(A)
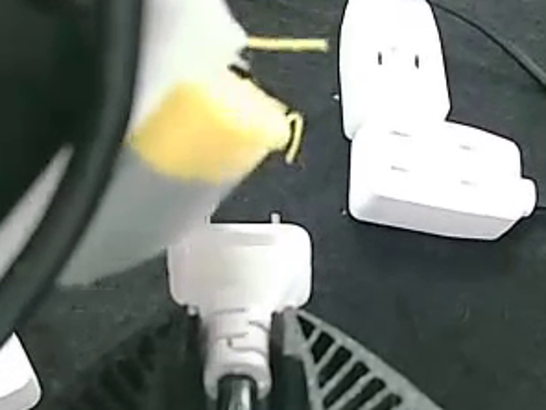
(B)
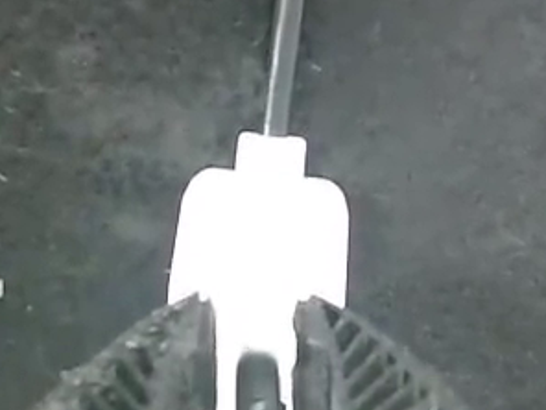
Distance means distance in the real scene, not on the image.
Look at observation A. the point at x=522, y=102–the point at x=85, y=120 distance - 229 mm
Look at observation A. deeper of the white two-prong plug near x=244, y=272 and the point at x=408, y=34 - the point at x=408, y=34
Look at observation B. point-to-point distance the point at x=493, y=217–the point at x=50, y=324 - 73 mm
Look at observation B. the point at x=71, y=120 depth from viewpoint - 126 mm
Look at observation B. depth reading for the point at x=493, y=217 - 128 mm
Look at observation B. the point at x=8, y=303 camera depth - 137 mm
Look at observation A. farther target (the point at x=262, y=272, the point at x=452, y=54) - the point at x=452, y=54
